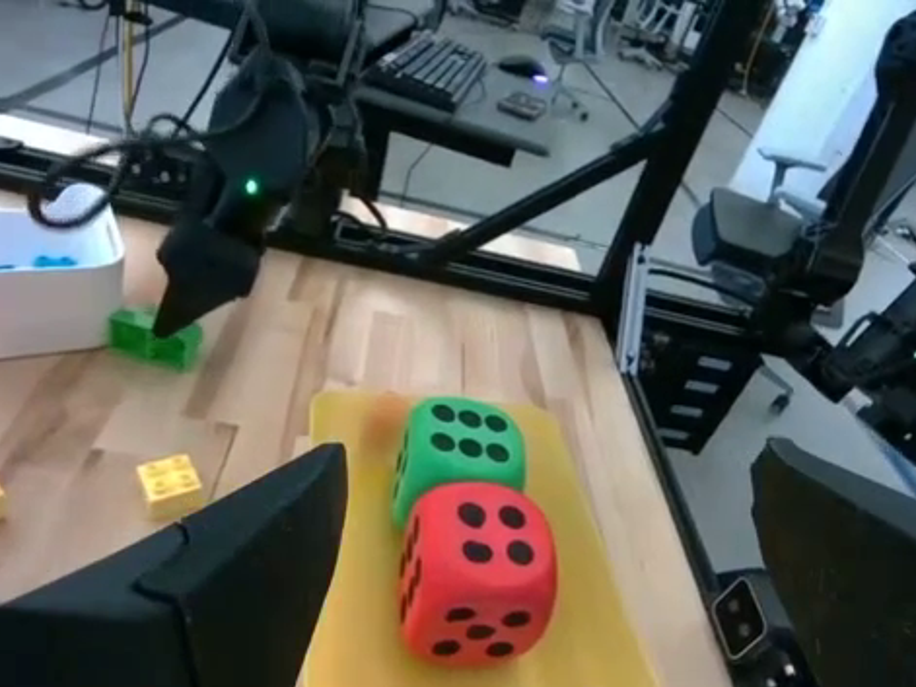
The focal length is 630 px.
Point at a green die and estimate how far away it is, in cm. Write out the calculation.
Position in the image: (463, 436)
Edges: (398, 468), (519, 430)
Apparent size = sqrt((519 - 398)^2 + (468 - 430)^2) = 127 px
Physical size: about 8.8 cm
Distance from the camera = focal length * physical size / apparent size = 630 * 8.8 / 127 = 43.7 cm
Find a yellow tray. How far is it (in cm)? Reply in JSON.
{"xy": [584, 664], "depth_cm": 40.2}
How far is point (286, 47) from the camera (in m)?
0.43
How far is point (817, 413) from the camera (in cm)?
252.5
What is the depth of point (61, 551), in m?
0.37
